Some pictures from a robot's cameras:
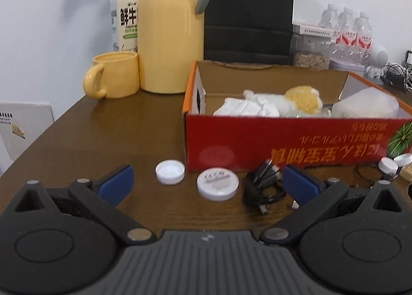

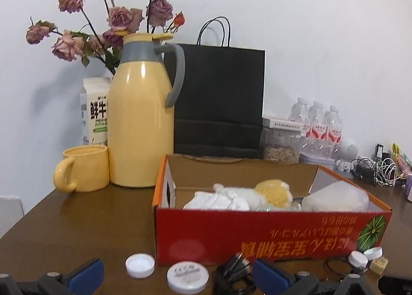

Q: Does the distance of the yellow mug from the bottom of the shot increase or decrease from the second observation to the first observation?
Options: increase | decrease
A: increase
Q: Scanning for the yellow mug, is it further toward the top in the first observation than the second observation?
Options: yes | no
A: yes
